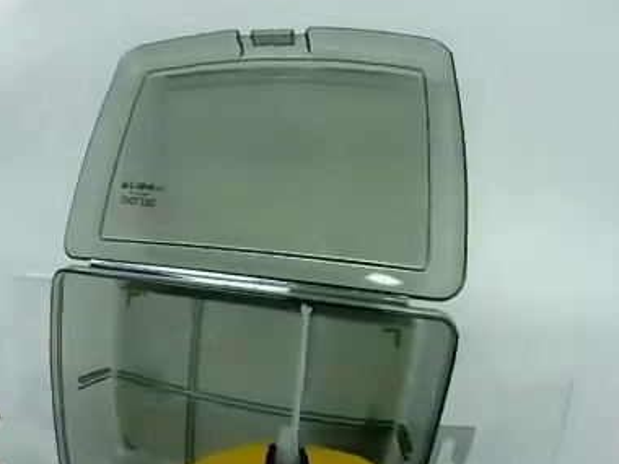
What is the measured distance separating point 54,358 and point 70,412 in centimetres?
3.0

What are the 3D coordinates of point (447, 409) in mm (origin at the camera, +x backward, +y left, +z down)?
(-141, -69, 82)

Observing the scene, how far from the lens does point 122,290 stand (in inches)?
6.36

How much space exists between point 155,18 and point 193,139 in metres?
0.129

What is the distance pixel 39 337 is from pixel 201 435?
130mm

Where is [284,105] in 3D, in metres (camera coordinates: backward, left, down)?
(-0.157, 0.011, -0.061)

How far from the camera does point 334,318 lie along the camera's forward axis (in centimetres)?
15.2

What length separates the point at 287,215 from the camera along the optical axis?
0.474ft

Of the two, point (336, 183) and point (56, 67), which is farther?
point (56, 67)

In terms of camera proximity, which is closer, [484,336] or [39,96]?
[484,336]

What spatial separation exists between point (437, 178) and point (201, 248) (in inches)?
3.95

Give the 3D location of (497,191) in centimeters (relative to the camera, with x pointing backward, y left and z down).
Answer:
(-15.5, -9.4, -2.4)

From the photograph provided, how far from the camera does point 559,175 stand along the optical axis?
0.500 feet

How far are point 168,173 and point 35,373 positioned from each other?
170 millimetres

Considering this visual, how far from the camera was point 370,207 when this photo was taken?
0.465 feet

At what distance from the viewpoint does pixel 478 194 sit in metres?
0.156

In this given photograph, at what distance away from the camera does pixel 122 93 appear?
0.152 metres

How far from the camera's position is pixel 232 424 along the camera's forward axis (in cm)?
14.8

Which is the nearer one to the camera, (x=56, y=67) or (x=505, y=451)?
(x=505, y=451)

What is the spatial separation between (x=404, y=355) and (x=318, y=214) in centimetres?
7.5

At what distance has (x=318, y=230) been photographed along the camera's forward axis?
0.142 metres
